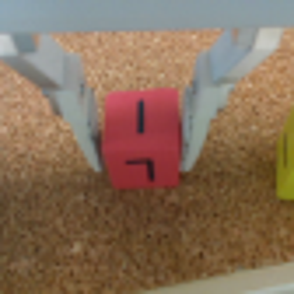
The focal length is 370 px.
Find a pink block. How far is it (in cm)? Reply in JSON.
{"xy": [141, 145], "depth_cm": 15.0}
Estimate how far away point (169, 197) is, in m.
0.18
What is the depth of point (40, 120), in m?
0.21
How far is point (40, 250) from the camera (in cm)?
16.9
